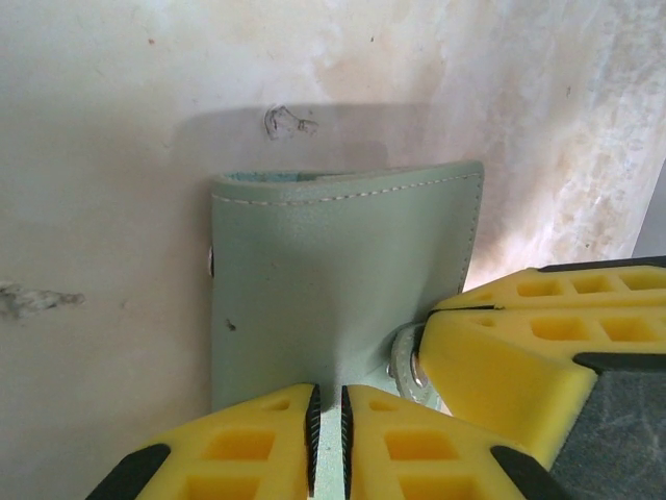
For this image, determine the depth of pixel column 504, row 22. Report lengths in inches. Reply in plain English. Seen from the camera, pixel column 504, row 22 lies at a depth of 4.9 in.
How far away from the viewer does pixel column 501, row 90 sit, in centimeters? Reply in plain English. Pixel column 501, row 90 lies at roughly 13.5 cm from the camera.
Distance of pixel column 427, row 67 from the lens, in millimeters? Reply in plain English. Measured from the camera, pixel column 427, row 67 is 106 mm away.
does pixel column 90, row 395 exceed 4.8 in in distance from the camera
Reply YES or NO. NO
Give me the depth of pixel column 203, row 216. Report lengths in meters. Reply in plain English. The distance from the camera to pixel column 203, row 216 is 0.076 m.
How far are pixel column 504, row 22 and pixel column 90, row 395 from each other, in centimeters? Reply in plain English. Between pixel column 504, row 22 and pixel column 90, row 395, the distance is 14.5 cm.
